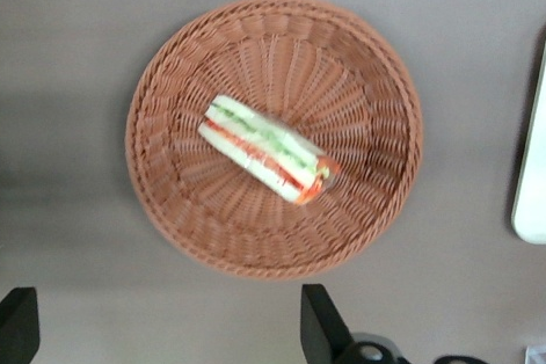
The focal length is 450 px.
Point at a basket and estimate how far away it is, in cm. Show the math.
Location: (201, 91)
Edge pixels: (125, 137), (422, 137)
Apparent size = 422 - 125 = 297 px
Actual size ≈ 29.2 cm
Distance from the camera = focal length × actual size / apparent size = 450 × 29.2 / 297 = 44.2 cm
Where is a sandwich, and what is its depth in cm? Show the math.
Location: (270, 148)
Edge pixels: (249, 173), (283, 127)
Apparent size = √((283 - 249)² + (173 - 127)²) = 57 px
Actual size ≈ 5.2 cm
Distance from the camera = focal length × actual size / apparent size = 450 × 5.2 / 57 = 41.1 cm
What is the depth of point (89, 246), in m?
0.54
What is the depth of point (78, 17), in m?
0.46
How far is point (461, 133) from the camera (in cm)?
49.9
